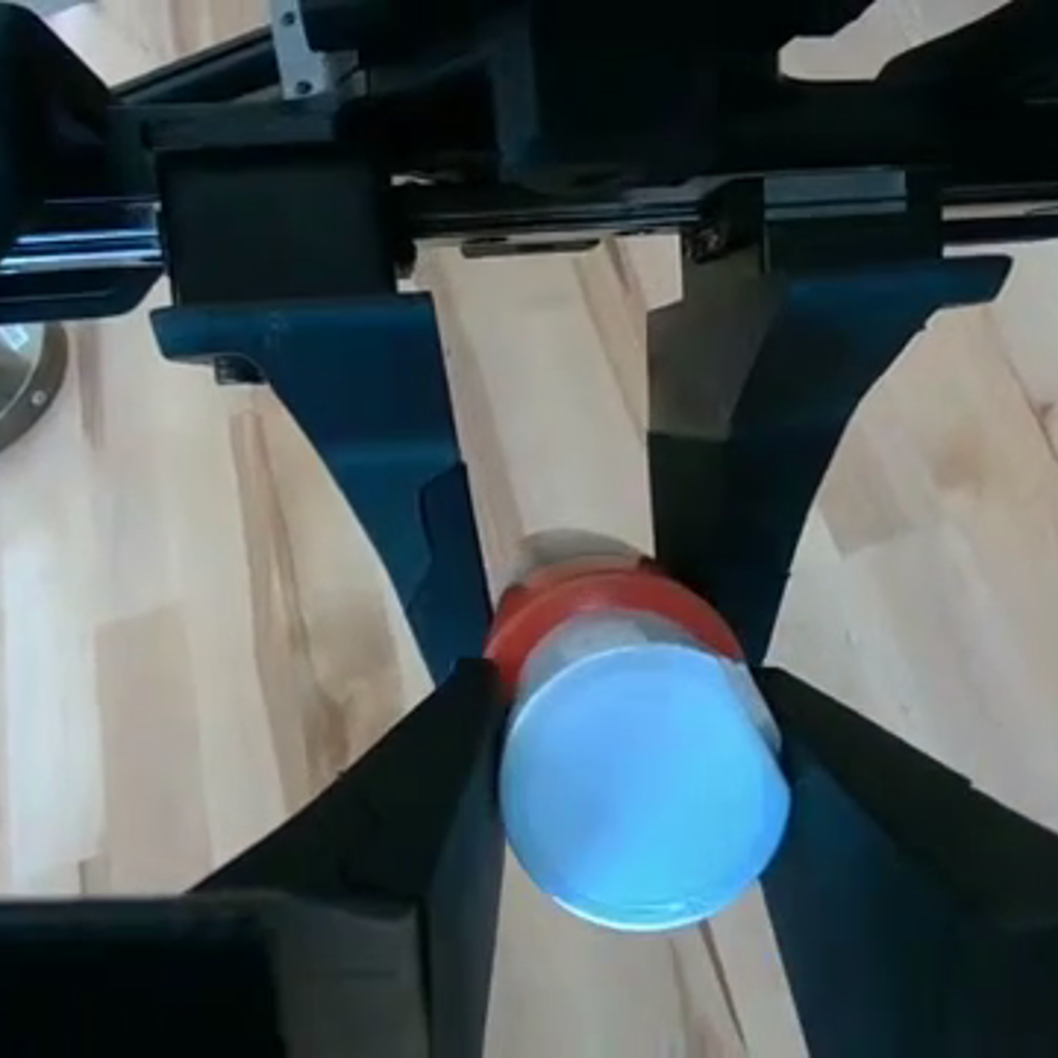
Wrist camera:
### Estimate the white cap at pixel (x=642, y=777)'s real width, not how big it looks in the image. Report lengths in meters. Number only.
0.027

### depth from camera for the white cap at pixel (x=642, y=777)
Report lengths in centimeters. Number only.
8.6

